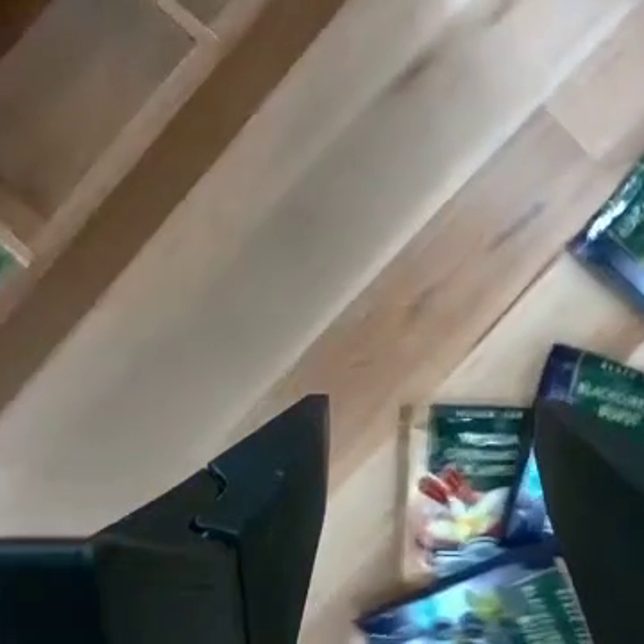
How far forward, along the gripper's axis, is the beige sachet seen at (462,474) from the tips of the jaws in meters?
0.085
Looking at the image, is the beige sachet seen at (462,474) situated on the gripper's left or right?
right
Given the wrist camera frame, should the end effector be moved up or down to point directly at the beige sachet seen at (462,474)?
down
